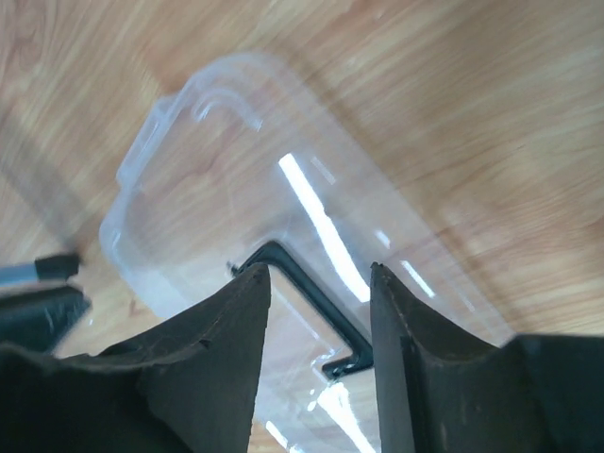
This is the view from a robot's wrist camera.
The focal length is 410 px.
* **measured depth of the spot at (215, 327) (cm):** 8.9
* **depth at the spot at (279, 428) (cm):** 30.2
* **depth margin the spot at (81, 249) over the spot at (214, 216) (cm):** 8.4
* **the spot at (220, 151) camera distance (cm):** 20.2
* **direct distance the spot at (214, 216)–the spot at (81, 249) (cm):** 14.4
* **camera-to-spot at (278, 229) distance (cm):** 20.8
* **the spot at (12, 396) depth (from camera) (cm):** 3.8
* **spatial distance the spot at (12, 396) to the spot at (220, 151) (cm):** 17.2
